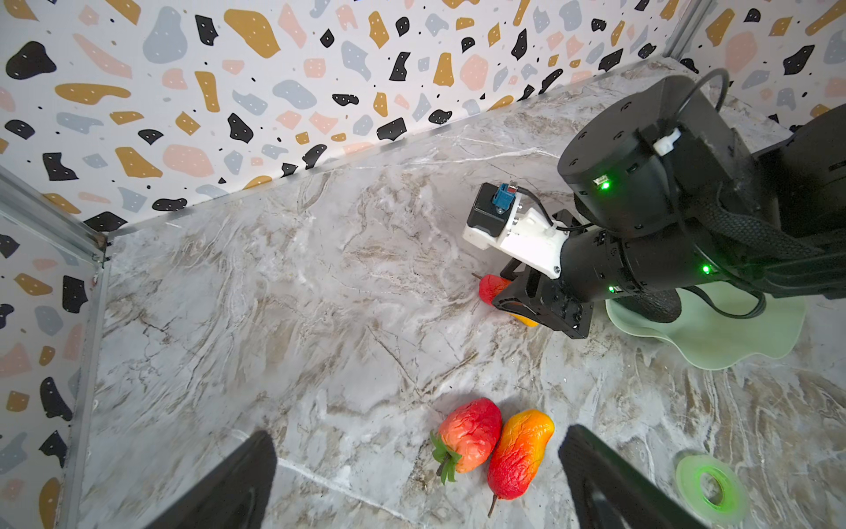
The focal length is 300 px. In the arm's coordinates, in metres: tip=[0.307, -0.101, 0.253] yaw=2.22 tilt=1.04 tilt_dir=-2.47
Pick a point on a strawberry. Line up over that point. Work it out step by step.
Strawberry: at (465, 439)
Going straight down, the gripper lands at: (426, 471)
Offset right in the image ≈ 0.037 m
Offset up in the image ≈ 0.021 m
Image right, in the arm's axes = (cos(yaw), sin(yaw)) = (cos(2.22), sin(2.22)) = (-0.605, 0.797)
Image up, in the arm's axes = (-sin(yaw), cos(yaw)) = (-0.797, -0.605)
Move = offset right × image right + offset up × image up = 0.037 × (-0.605, 0.797) + 0.021 × (-0.797, -0.605) = (-0.039, 0.017) m
New position = tip + move = (0.307, -0.101) + (-0.039, 0.017) = (0.268, -0.084) m
Distance to move = √((-0.039)² + 0.017²) = 0.043 m
Lined up already (within 0.02 m)? 0.043 ≥ 0.02, so no
